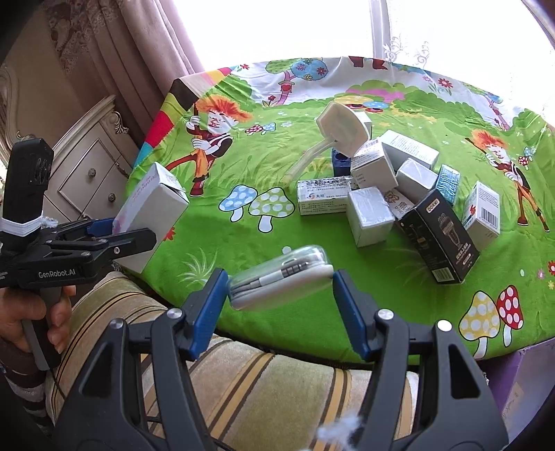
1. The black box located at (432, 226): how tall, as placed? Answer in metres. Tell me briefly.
Its top is 0.059 metres up.
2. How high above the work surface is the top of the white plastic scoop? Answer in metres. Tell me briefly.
Its top is 0.084 metres up.
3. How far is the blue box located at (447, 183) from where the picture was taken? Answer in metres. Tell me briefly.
Maybe 0.198 metres.
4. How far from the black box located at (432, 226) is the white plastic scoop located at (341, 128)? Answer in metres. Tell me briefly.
Estimated: 0.147 metres.
